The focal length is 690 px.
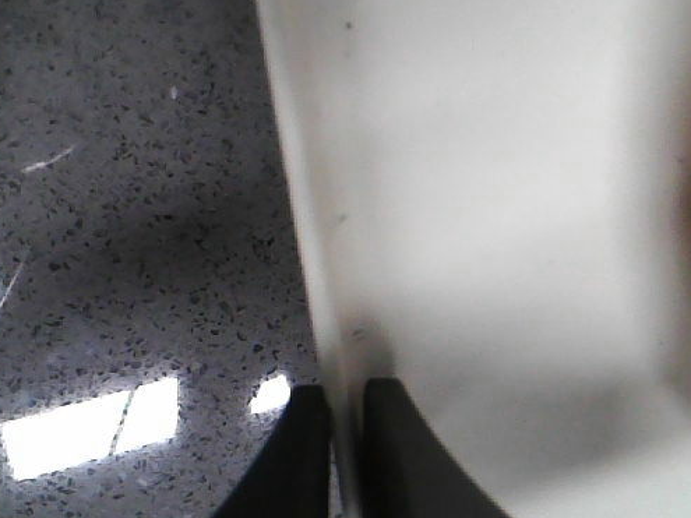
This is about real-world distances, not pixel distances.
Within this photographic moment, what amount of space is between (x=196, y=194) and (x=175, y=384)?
0.061 meters

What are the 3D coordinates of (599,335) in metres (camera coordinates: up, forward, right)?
(-0.015, 0.134, 0.049)

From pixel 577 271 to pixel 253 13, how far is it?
141mm

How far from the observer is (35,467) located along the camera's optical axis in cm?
21.6

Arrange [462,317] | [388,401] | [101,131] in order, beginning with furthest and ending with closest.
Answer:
[101,131]
[462,317]
[388,401]

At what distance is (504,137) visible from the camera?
4.83 inches

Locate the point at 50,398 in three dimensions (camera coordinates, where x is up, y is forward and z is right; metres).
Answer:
(-0.044, 0.216, -0.092)

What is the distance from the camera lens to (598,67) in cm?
12.2

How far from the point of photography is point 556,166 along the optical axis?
0.410ft

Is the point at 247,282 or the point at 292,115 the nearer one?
the point at 292,115

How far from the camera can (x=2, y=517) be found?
215 millimetres

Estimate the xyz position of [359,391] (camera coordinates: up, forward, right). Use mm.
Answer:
(-25, 127, 3)

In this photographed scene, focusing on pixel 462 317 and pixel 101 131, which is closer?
pixel 462 317

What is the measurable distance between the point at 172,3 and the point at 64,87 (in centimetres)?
4.2

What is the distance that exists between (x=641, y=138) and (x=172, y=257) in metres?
0.145

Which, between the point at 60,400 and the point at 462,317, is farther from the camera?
the point at 60,400

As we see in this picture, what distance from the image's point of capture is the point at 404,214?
0.124 m

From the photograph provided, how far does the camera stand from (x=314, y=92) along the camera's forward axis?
0.119m

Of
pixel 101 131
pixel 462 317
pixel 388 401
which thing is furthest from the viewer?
pixel 101 131

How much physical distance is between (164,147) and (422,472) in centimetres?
16.0

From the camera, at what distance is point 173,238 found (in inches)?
8.60

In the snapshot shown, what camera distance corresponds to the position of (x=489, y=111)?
0.121 meters

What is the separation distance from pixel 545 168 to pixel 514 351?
1.37 inches
